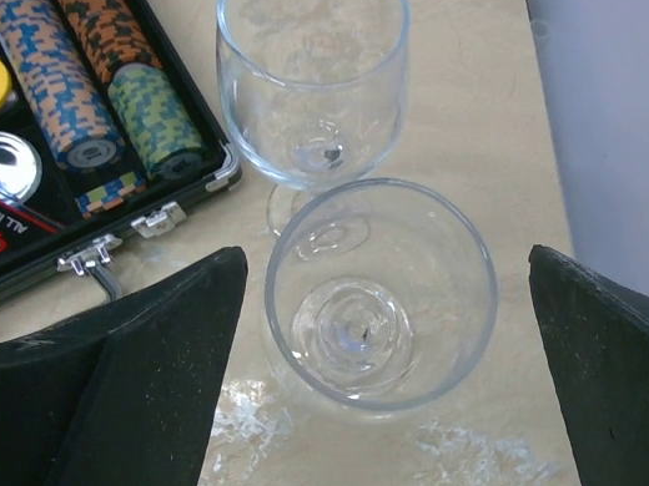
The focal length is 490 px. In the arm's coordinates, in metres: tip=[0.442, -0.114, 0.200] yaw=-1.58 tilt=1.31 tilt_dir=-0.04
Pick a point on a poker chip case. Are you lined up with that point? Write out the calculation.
Poker chip case: pixel (104, 142)
Spot straight below the gripper: (356, 345)
Offset right in the picture: about -0.162 m
Offset up in the picture: about 0.113 m
Picture right, in the arm's axes = (cos(yaw), sin(yaw)) = (cos(-1.58), sin(-1.58)) = (-0.009, -1.000)
Picture up, in the arm's axes = (-sin(yaw), cos(yaw)) = (1.000, -0.009)
Move = offset right * picture right + offset up * picture up = -0.162 * (-0.009, -1.000) + 0.113 * (1.000, -0.009) = (0.114, 0.161) m
New position = tip + move = (0.442, -0.114) + (0.114, 0.161) = (0.556, 0.047) m
Length of the move = sqrt(0.114^2 + 0.161^2) = 0.197 m
Lined up (within 0.02 m)? 0.197 >= 0.02, so no
